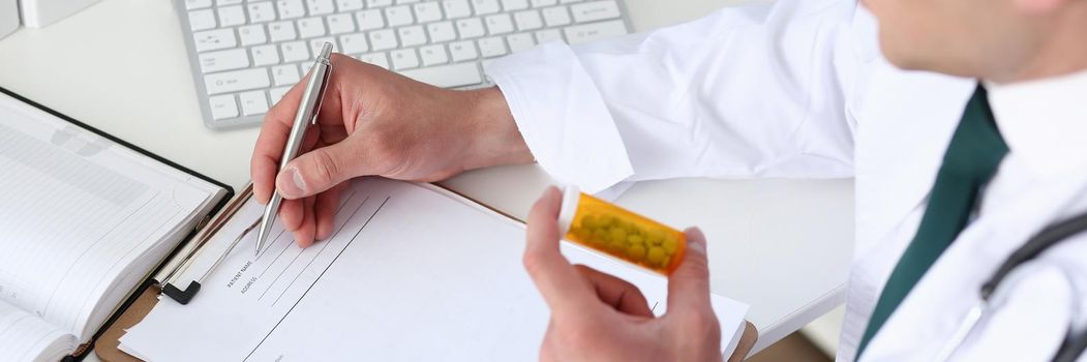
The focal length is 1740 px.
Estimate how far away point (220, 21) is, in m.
1.046
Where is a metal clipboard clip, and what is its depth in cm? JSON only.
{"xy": [194, 251], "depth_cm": 92.7}
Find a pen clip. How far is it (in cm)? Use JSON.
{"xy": [323, 79], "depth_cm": 95.1}
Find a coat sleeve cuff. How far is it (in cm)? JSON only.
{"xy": [562, 116], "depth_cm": 101.9}
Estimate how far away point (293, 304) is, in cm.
91.3
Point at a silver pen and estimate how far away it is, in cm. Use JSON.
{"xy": [299, 131], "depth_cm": 94.8}
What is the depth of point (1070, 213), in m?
0.823
